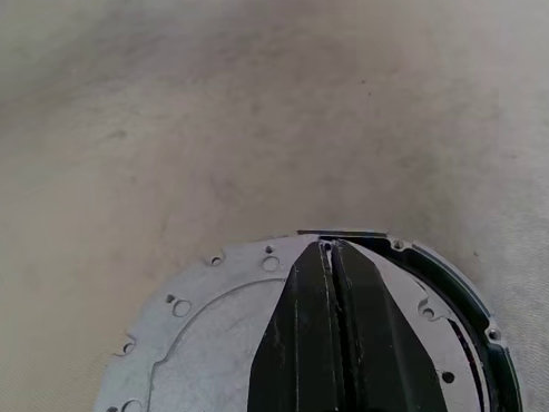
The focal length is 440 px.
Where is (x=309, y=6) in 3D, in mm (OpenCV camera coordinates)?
(20, -115, 249)

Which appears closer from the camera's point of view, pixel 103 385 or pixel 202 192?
pixel 103 385

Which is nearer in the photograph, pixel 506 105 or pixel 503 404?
pixel 503 404

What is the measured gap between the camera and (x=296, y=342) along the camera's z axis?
0.225 ft

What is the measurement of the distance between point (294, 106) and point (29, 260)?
140mm

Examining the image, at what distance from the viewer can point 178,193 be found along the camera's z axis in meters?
0.199

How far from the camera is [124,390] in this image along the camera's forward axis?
3.90 inches

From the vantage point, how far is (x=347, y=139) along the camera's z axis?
0.610 ft

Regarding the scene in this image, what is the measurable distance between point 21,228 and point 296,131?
14.1 centimetres

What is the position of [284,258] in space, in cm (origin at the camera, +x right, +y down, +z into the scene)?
(0.2, 1.3, 11.1)

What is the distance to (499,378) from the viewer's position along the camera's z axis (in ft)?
0.322

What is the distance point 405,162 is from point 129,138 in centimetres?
14.2

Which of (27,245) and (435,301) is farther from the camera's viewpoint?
(27,245)

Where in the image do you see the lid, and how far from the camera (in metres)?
(207,372), 0.096 metres

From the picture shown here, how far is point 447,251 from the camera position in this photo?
0.145 metres

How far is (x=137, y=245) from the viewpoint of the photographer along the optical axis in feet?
0.617

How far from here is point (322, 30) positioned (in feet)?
0.763

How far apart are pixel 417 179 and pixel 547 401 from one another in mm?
81
